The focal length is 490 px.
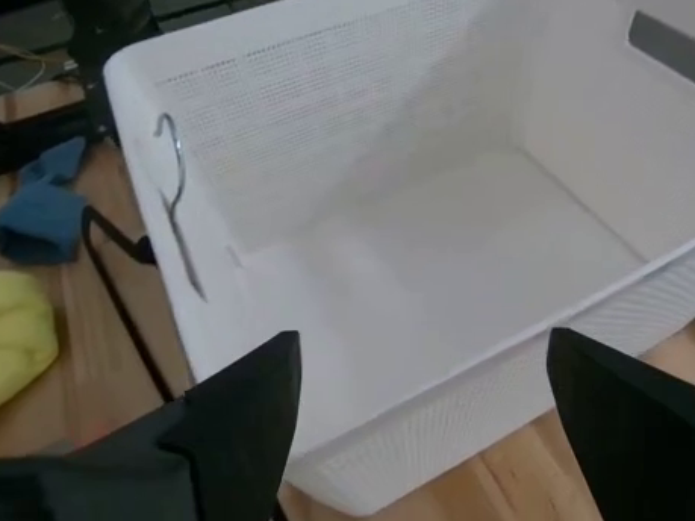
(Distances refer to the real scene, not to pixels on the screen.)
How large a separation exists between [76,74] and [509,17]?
0.637m

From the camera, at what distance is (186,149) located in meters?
0.389

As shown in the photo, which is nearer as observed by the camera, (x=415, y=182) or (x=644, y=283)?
(x=644, y=283)

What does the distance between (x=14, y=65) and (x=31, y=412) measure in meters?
2.918

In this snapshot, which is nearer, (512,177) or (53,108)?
(512,177)

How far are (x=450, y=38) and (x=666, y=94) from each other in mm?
180

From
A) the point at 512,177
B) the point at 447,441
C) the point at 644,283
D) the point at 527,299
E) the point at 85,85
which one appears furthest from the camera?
the point at 85,85

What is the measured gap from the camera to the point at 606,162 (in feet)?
1.402

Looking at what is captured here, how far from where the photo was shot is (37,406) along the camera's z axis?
427mm

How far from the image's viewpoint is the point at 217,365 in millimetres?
193

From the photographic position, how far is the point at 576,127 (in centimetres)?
44.4

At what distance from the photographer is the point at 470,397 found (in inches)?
7.91

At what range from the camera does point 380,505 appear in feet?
1.044

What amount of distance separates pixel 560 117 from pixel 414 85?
14.9 cm

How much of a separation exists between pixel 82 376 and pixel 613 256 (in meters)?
0.487

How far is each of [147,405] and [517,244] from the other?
1.167 feet

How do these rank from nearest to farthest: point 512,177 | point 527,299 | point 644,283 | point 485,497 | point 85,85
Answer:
1. point 644,283
2. point 485,497
3. point 527,299
4. point 512,177
5. point 85,85

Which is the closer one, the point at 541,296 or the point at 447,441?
the point at 447,441

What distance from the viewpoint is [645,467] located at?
0.228 ft

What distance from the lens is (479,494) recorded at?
335mm

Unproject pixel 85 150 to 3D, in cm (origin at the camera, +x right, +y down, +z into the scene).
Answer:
(-32.2, -13.6, 63.1)

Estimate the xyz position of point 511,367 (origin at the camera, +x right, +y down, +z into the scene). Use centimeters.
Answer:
(6.7, 4.3, 19.4)

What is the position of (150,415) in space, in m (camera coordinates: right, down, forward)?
(-0.027, 0.021, 0.069)
